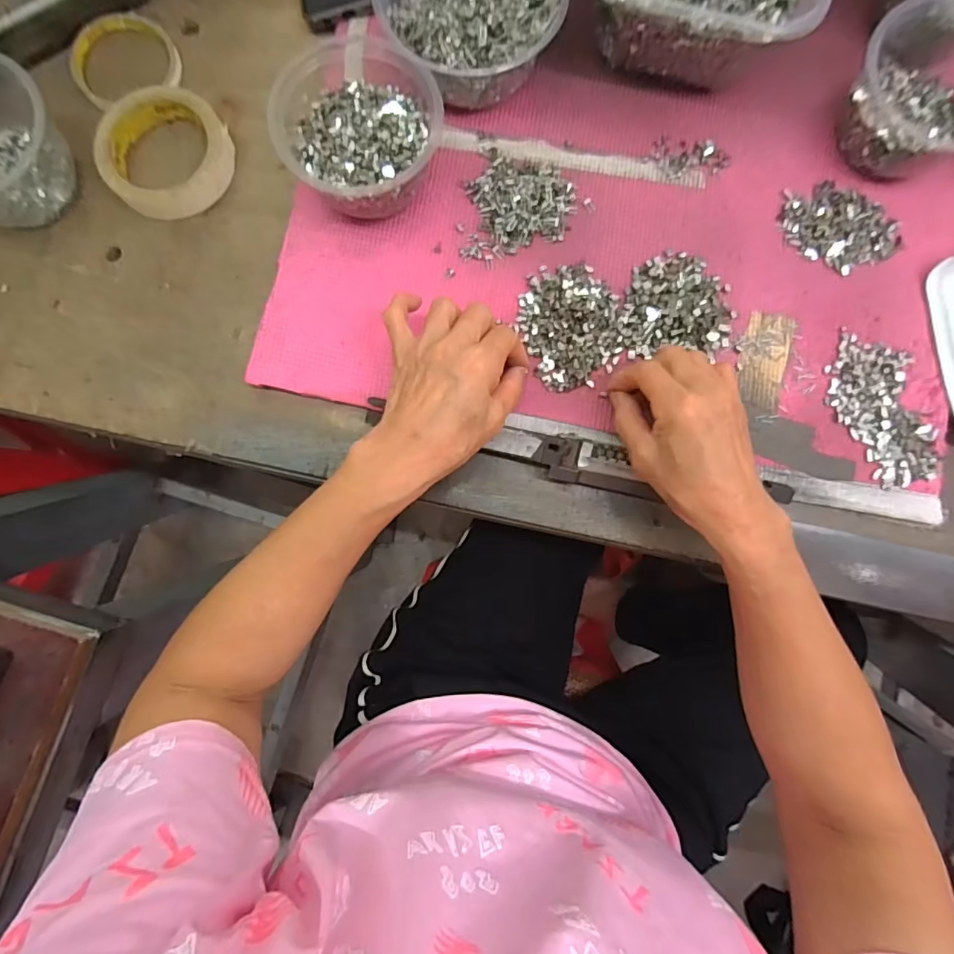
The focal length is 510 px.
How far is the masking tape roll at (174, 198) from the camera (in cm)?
39.8
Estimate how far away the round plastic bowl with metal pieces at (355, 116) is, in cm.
37.0
